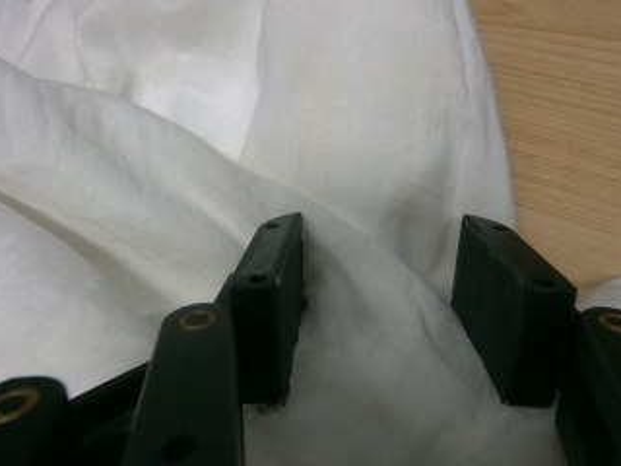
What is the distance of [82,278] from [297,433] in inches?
2.79

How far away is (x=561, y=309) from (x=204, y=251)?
8.4 cm

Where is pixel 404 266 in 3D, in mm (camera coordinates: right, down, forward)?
(22, 8, 97)

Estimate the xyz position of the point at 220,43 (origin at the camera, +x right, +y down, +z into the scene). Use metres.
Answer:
(-0.035, -0.074, 0.167)

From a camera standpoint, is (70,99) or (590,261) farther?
(70,99)

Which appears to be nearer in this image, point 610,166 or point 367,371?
point 367,371

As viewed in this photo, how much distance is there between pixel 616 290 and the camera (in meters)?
0.10

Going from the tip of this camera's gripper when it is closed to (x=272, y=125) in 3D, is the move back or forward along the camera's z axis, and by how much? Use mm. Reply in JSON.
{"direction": "forward", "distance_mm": 25}

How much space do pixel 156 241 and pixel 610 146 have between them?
0.462 ft

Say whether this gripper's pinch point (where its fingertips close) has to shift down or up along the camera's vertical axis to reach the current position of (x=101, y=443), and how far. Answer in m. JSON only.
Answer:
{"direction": "down", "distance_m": 0.023}

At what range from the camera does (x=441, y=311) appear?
0.09 m

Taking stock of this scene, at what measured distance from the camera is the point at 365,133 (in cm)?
12.3

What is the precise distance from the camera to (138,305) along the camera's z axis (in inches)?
4.25

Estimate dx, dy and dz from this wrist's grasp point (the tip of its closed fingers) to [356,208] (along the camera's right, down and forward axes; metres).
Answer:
(-0.004, -0.013, 0.001)

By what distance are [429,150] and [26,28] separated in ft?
0.63

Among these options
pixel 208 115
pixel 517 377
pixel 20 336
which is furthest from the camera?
pixel 208 115

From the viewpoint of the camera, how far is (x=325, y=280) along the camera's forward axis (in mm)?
98

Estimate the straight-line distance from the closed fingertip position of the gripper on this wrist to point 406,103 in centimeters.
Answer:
4.9

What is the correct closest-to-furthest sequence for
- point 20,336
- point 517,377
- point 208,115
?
point 517,377 < point 20,336 < point 208,115

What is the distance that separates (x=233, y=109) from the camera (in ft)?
0.49

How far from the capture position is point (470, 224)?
91 mm

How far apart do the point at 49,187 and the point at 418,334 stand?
0.12m

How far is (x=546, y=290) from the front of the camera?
0.07m

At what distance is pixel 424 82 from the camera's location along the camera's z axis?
12.8 cm

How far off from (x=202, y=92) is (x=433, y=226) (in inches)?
4.04

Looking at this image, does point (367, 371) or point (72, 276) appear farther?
point (72, 276)

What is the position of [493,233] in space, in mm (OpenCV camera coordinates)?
(38, 0, 85)
